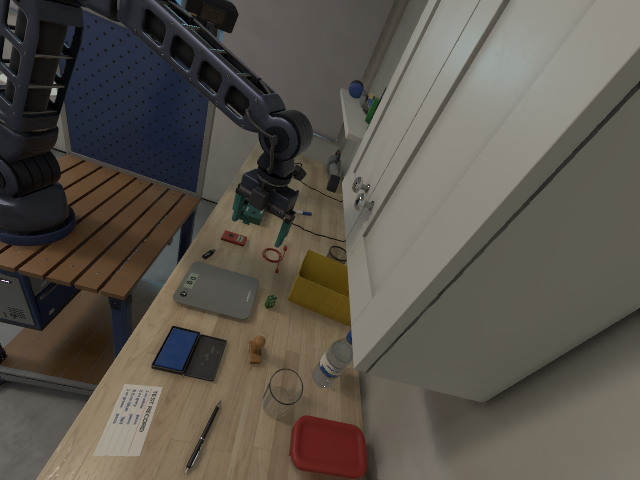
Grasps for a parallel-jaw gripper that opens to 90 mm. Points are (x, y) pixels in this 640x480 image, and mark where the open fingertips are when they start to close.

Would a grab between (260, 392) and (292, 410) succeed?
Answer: Yes

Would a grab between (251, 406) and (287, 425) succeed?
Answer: No

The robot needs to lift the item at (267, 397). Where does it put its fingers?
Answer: [[258, 393], [292, 414]]

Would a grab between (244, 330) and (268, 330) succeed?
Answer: No

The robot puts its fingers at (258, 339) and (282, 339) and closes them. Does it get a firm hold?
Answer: No

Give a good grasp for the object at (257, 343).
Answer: [[251, 337], [265, 352]]

